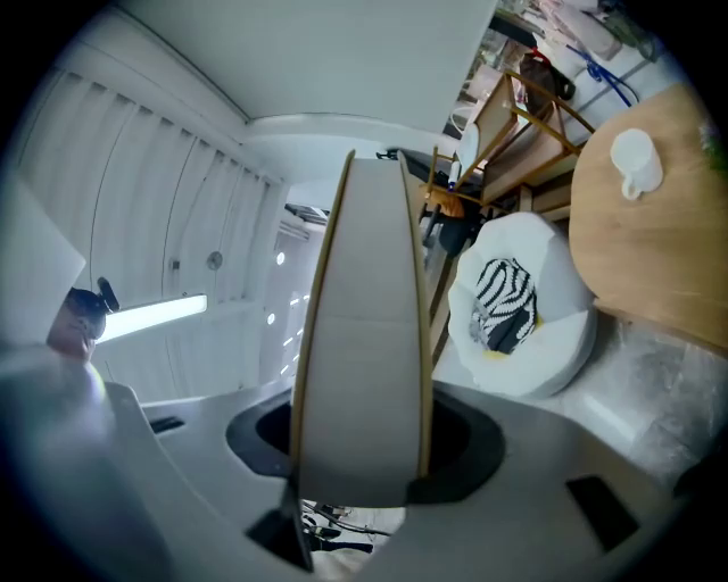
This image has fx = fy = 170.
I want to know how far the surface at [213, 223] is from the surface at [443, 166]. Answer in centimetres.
approx. 244 cm
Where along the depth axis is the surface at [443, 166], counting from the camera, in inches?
approx. 42 in
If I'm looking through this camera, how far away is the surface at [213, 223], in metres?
approx. 1.54 m
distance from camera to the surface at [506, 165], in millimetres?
approx. 614 mm
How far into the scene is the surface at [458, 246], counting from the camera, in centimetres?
approx. 115 cm
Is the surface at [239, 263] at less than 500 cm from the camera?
yes
